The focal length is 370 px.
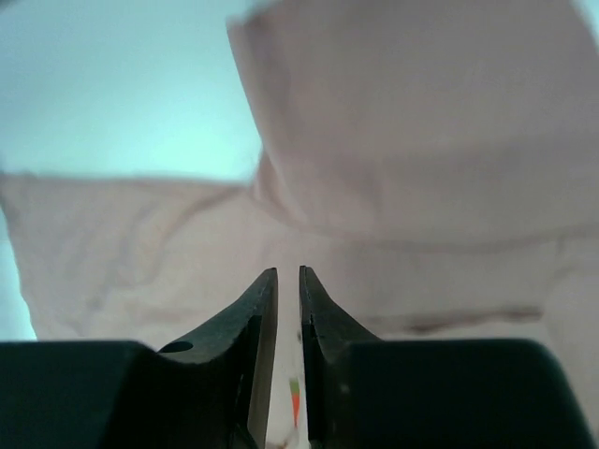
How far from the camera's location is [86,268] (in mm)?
385

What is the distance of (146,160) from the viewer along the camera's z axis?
1.007 feet

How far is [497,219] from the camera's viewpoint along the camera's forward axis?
191 millimetres

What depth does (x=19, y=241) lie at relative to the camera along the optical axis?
1.465ft

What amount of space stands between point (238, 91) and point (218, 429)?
0.229 m

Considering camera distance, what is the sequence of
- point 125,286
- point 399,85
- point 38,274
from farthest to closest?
point 38,274 > point 125,286 > point 399,85

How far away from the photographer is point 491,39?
17.5 centimetres

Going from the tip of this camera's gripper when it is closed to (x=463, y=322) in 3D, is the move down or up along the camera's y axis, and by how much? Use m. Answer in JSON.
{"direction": "down", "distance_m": 0.035}

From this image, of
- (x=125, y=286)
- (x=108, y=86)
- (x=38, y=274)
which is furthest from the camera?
(x=38, y=274)

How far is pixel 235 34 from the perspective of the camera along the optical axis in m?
0.241

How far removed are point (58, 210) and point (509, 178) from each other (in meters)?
0.415

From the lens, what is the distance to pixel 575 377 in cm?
18.9

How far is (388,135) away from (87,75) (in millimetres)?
273

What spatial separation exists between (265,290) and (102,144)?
28.9 cm

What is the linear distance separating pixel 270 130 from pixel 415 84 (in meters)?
0.095

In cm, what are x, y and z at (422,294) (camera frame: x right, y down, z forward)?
(7.2, 4.0, 21.9)

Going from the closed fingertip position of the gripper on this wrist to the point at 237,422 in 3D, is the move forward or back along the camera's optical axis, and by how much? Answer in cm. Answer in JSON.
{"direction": "back", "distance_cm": 8.4}

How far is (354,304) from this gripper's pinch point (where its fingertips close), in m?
0.106

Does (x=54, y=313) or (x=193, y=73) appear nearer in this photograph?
(x=193, y=73)

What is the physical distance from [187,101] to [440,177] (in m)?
0.187

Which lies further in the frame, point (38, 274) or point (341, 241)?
point (38, 274)

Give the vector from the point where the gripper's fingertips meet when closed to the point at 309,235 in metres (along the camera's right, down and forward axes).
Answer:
(0.011, -0.014, 0.098)

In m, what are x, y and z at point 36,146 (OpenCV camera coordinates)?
(-0.278, -0.085, 0.382)

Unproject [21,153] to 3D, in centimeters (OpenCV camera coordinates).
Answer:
(-30.7, -8.0, 40.0)

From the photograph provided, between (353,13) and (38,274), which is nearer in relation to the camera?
(353,13)

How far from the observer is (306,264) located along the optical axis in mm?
254

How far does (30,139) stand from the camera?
1.265 feet
